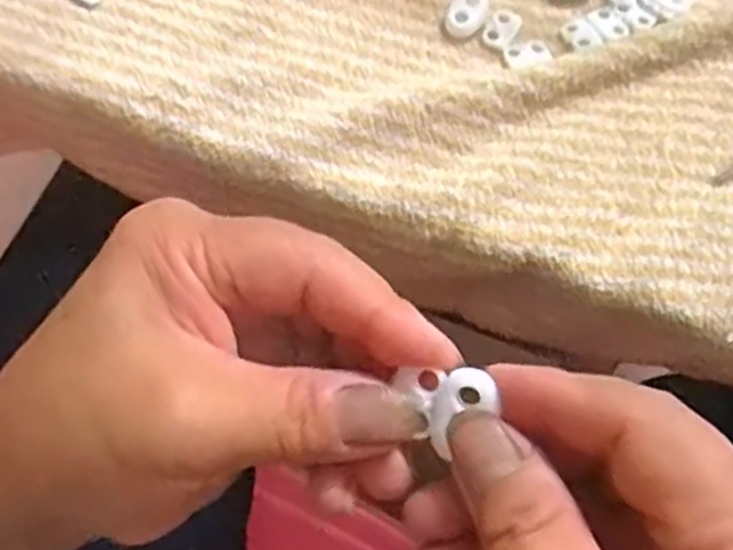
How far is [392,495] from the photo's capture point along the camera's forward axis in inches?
8.12

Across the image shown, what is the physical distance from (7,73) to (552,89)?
0.732ft

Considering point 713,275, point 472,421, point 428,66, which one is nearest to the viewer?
point 472,421

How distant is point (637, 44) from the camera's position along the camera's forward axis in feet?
1.144

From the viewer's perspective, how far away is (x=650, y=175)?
33.6 cm

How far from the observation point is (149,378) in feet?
0.589

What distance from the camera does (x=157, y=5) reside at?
14.27 inches

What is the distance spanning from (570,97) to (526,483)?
208 mm

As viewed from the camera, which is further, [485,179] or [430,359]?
[485,179]

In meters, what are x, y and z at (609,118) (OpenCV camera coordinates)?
(0.099, -0.063, 0.347)

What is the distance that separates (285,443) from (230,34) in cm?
22.1

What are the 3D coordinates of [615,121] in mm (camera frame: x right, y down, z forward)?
(101, -62, 347)

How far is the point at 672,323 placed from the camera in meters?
0.319

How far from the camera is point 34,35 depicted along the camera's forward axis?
1.161 ft

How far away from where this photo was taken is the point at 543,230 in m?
0.324

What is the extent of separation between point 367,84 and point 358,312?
17.7 centimetres

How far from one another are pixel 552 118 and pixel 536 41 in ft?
0.121

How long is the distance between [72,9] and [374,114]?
0.140 metres

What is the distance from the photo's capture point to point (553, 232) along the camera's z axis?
12.71 inches

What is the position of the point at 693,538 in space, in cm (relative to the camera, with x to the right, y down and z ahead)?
(6.2, 5.0, 16.1)

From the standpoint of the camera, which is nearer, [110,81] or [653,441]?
[653,441]

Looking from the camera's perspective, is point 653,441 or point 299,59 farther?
point 299,59

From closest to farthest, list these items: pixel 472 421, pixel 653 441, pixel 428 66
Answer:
pixel 653 441 < pixel 472 421 < pixel 428 66
